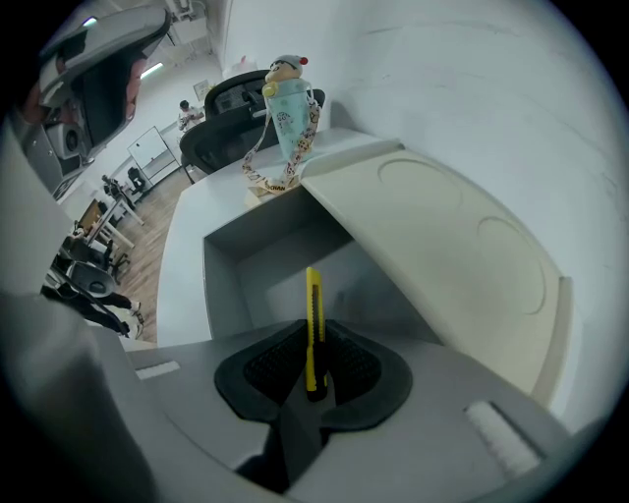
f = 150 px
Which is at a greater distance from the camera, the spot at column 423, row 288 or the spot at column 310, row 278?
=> the spot at column 310, row 278
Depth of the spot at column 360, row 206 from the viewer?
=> 3.8 inches
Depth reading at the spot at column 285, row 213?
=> 5.7 inches
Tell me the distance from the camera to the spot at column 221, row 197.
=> 10.9 inches
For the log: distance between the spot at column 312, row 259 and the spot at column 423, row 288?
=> 4.2 inches
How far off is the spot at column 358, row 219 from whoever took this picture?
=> 3.6 inches
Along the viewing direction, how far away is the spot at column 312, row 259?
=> 5.9 inches
